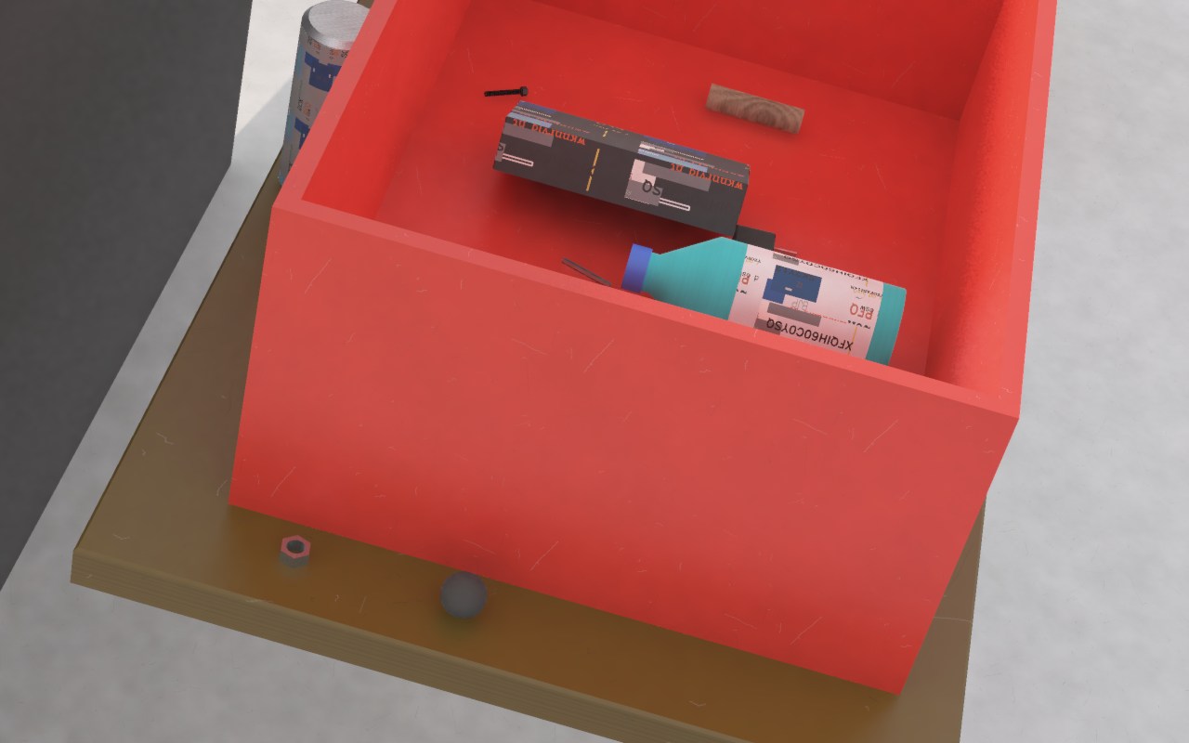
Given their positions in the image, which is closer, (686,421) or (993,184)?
(686,421)

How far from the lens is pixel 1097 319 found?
2.835 meters

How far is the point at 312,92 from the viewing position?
158.1cm

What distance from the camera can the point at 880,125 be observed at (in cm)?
184.1

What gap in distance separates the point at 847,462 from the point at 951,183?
1.734 feet

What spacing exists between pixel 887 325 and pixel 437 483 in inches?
13.31

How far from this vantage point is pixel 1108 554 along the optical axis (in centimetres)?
254.4

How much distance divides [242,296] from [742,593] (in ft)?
1.269

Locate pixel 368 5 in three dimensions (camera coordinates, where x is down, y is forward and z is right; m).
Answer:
(-0.269, 1.828, -0.166)

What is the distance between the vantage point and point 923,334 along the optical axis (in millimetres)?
1667

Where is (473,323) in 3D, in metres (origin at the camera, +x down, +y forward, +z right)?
(-0.025, 1.308, -0.064)

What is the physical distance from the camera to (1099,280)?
9.489ft

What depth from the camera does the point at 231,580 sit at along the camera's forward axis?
4.542 ft

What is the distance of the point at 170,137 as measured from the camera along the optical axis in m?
2.378

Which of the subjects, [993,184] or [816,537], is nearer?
[816,537]

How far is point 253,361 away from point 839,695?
0.380 m

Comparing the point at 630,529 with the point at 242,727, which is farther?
the point at 242,727

